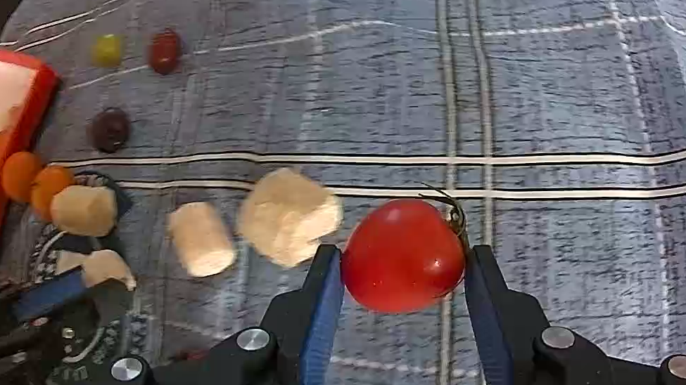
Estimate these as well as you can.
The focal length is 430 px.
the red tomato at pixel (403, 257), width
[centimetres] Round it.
Probably around 3 cm.
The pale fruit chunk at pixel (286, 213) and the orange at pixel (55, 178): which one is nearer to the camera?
The pale fruit chunk is nearer.
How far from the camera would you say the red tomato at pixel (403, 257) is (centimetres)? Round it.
Roughly 11 cm from the viewpoint.
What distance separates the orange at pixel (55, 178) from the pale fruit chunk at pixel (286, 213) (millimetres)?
They're about 172 mm apart.
